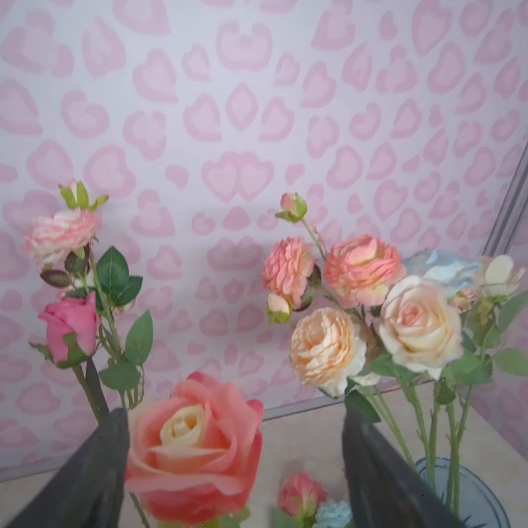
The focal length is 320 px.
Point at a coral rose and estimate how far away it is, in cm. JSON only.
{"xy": [287, 263], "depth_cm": 34.3}
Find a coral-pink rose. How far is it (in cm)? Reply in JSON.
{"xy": [363, 269], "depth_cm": 30.0}
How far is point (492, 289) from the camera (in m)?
0.406
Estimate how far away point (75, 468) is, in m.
0.070
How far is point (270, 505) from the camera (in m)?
0.550
